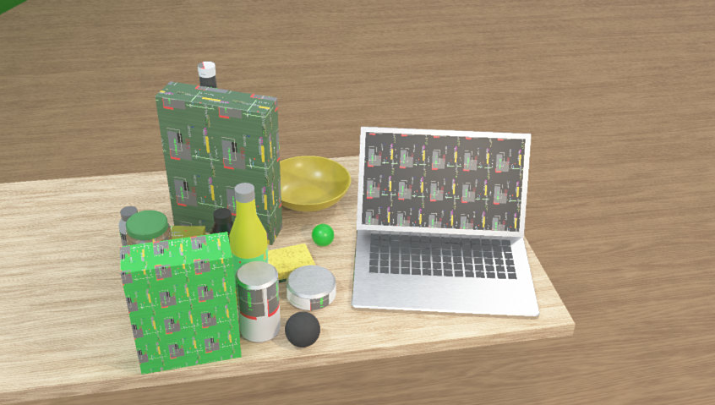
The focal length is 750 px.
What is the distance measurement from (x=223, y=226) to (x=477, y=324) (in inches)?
17.92

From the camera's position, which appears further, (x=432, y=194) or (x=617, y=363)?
(x=617, y=363)

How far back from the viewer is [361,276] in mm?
1333

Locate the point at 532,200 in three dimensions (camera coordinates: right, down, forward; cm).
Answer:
(66.3, -0.6, 286.6)

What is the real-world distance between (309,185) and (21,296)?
0.58 meters

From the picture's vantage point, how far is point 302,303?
1.26m

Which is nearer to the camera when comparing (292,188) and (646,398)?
(292,188)

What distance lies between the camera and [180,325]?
1.11m

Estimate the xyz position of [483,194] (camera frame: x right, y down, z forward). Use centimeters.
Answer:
(23.9, -1.6, 142.7)

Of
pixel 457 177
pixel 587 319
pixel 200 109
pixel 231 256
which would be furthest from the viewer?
pixel 587 319

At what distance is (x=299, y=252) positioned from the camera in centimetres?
136.0

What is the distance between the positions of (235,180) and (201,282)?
0.31 meters

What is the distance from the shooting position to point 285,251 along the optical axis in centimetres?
136.1

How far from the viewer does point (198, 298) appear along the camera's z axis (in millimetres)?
1095

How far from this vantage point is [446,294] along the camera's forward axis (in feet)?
4.26

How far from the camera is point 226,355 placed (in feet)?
3.86

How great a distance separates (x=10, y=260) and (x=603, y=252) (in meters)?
1.95
